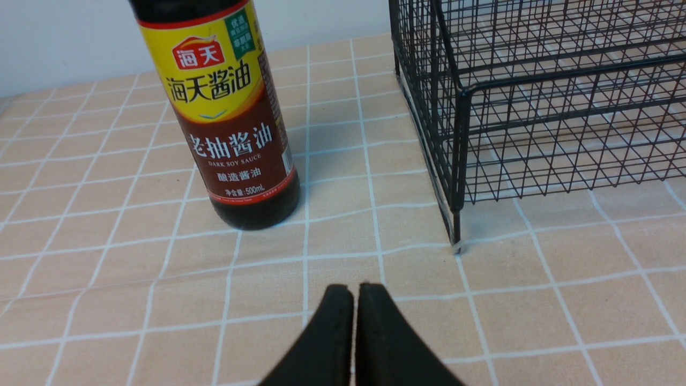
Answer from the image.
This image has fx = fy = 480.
**The spot at pixel (14, 102) farther than the spot at pixel (158, 68) by (millimeters)? Roughly is fine. Don't use digits.**
two hundred ninety-four millimetres

**Estimate depth: the spot at pixel (582, 279). Give it in millimeters. Roughly is fine. Don't use digits.**
two hundred eighty-six millimetres

**which is deeper the spot at pixel (171, 145) or the spot at pixel (268, 22)**
the spot at pixel (268, 22)

**From the camera, how far is the spot at pixel (135, 120) (millimeters)? Roughly is fine. Don't use digits.**
four hundred ninety-four millimetres

